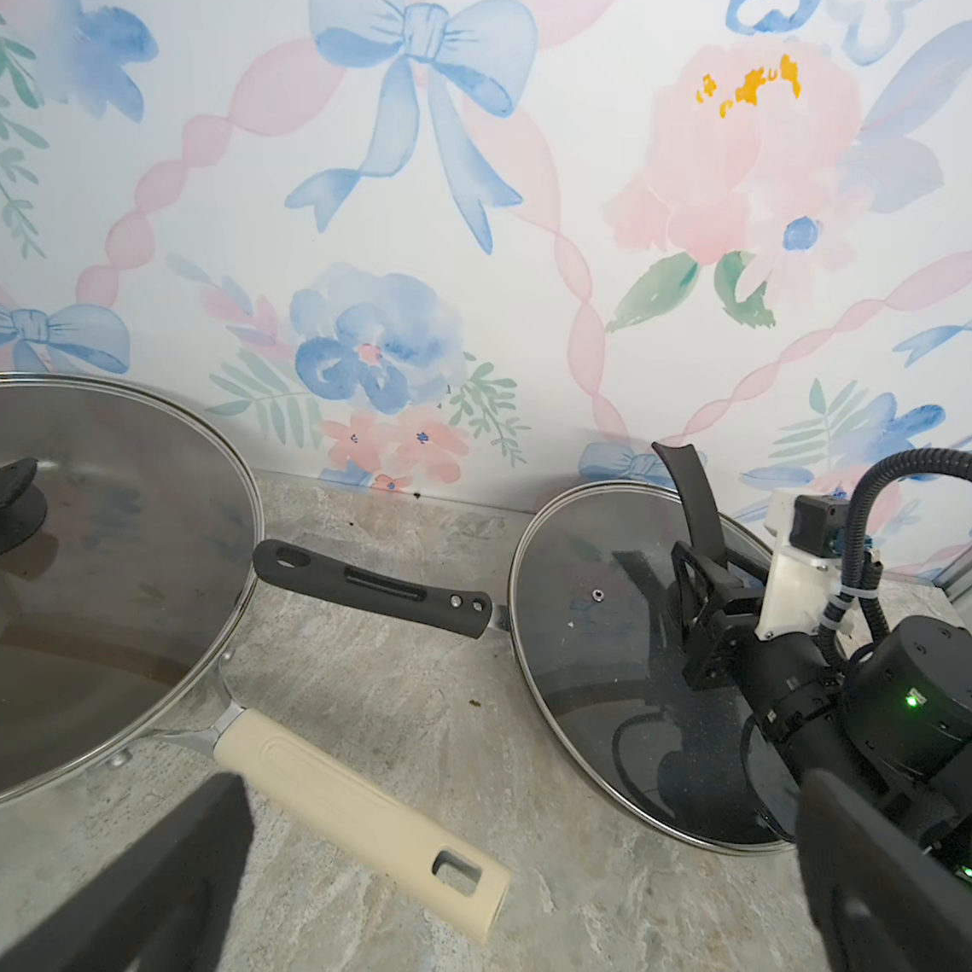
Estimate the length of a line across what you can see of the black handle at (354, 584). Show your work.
Actual size ≈ 16.4 cm
Edges: (253, 558), (491, 619)
Size in the image = sqrt((491 - 253)^2 + (619 - 558)^2) = 246 px
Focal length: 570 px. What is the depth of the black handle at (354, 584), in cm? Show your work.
Depth = focal length * actual size / size in the image = 570 * 16.4 / 246 = 38.0 cm
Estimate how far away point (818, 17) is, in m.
0.380
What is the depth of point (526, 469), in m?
0.622
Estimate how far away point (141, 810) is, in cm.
36.0
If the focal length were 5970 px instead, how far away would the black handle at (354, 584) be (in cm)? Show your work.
Depth = focal length * actual size / size in the image = 5970 * 16.4 / 246 = 398.0 cm
